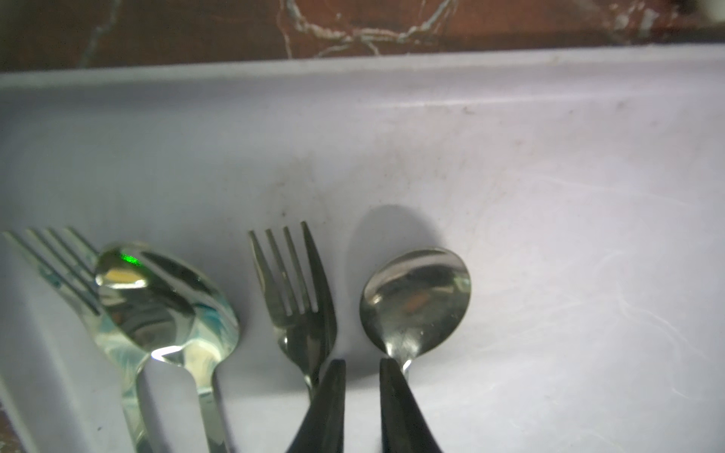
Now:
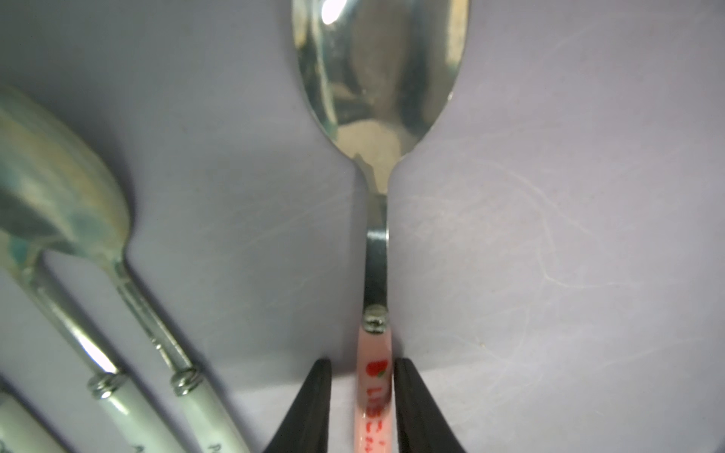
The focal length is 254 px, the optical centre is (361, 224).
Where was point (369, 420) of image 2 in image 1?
out of view
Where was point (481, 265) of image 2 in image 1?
[626, 379]
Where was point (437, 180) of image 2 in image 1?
[605, 320]
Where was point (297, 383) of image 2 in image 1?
out of view
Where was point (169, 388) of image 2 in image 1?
out of view
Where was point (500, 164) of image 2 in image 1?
[650, 311]
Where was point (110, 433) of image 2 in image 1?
out of view
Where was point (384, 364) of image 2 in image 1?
moved
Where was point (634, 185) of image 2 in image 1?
out of view
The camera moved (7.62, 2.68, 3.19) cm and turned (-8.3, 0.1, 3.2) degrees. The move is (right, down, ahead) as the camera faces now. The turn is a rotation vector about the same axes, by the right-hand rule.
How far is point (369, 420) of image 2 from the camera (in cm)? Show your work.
Match in image 1: out of view, so can't triangulate
Estimated depth ≈ 8.8 cm
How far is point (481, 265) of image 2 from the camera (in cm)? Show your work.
Match in image 1: (626, 379)
Lens distortion: small, but non-square pixels can throw off triangulation
Estimated depth ≈ 8.3 cm
